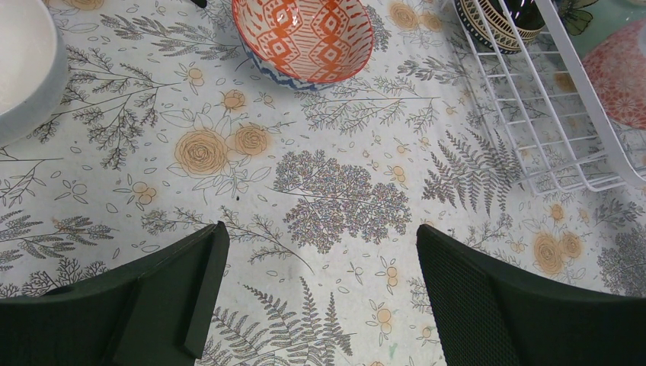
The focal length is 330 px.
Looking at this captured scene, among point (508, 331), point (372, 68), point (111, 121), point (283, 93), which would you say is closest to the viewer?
point (508, 331)

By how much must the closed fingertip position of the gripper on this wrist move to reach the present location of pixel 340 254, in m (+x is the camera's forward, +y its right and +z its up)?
(0.124, 0.016, -0.038)

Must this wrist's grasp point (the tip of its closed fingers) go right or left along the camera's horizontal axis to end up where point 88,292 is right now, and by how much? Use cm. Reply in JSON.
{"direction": "left", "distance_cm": 4.8}

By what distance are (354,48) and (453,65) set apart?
6.39 inches

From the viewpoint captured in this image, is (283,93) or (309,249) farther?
(283,93)

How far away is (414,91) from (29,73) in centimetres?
33.3

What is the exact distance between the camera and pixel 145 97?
0.841ft

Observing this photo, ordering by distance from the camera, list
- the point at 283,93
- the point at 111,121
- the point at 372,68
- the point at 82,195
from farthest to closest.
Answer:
the point at 372,68 → the point at 283,93 → the point at 111,121 → the point at 82,195

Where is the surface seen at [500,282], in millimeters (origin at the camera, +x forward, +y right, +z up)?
(79, 43, -23)

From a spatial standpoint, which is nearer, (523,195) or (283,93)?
(283,93)

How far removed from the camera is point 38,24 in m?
0.189

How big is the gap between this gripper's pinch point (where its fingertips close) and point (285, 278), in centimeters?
11.9

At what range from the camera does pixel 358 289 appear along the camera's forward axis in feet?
0.882

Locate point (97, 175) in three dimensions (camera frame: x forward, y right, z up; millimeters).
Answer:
(229, -160, 8)

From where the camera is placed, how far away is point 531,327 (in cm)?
6.6

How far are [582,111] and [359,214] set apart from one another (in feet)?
1.282

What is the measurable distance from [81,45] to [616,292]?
584 mm

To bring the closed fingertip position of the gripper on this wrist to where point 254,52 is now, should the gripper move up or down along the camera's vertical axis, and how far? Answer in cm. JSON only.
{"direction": "up", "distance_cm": 11.7}

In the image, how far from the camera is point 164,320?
3.58 inches

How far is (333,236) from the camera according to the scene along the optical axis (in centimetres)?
27.5

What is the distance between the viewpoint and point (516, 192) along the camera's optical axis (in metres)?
0.363

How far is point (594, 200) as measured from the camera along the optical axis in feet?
1.332

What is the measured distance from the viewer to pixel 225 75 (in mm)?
285

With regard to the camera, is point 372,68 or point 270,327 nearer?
point 270,327

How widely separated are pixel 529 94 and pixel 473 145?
0.141m

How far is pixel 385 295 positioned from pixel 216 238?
0.185 meters

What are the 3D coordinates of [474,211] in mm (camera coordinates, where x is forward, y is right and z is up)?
(335, 155, -26)
